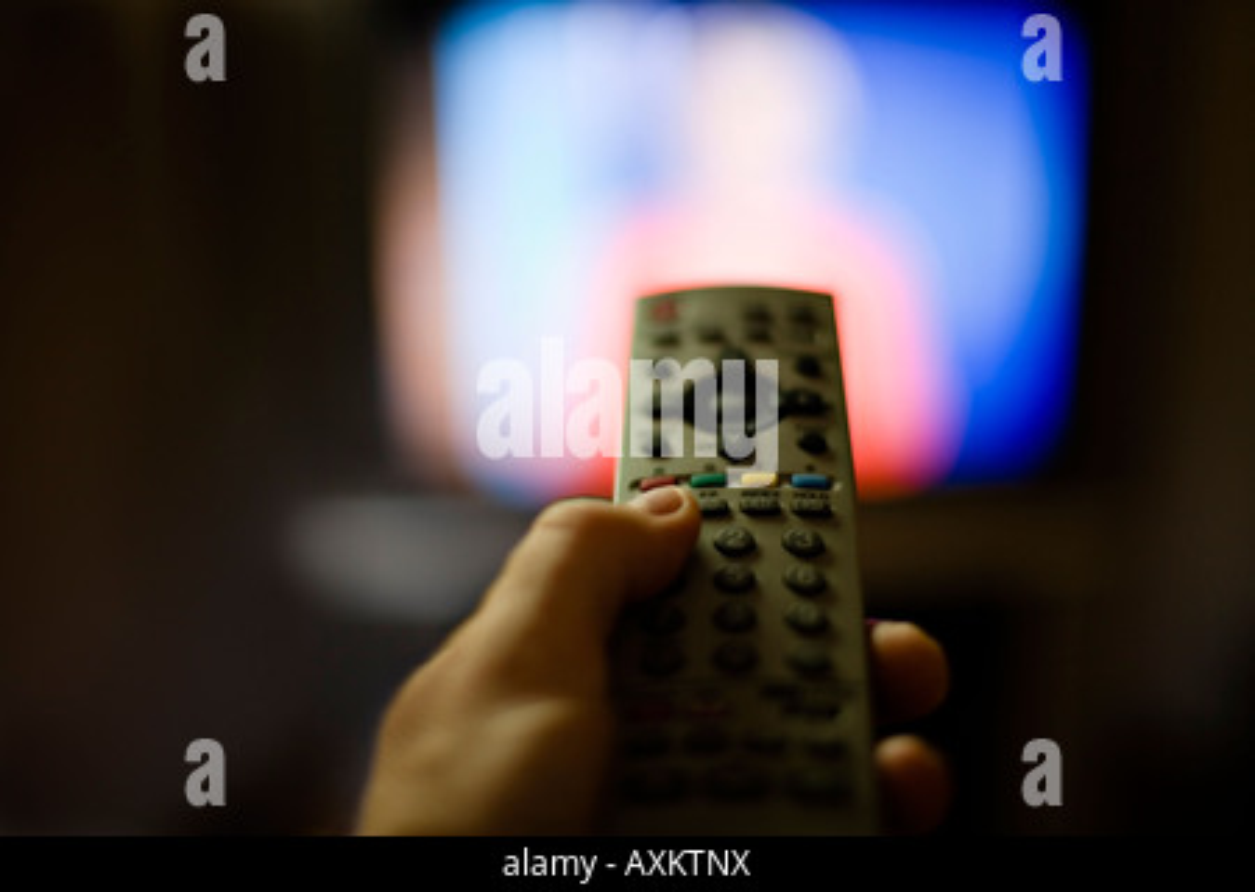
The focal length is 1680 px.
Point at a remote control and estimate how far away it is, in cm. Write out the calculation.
Position in the image: (748, 581)
Edge pixels: (737, 285), (748, 832)
Span in the image = √((748 − 737)² + (832 − 285)²) = 547 px
Real span ≈ 11.5 cm
Distance = focal length × real span ÷ span in the image = 1680 × 11.5 ÷ 547 = 35.3 cm
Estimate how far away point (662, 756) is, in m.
0.328
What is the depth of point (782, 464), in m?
0.381
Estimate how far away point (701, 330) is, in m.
0.410
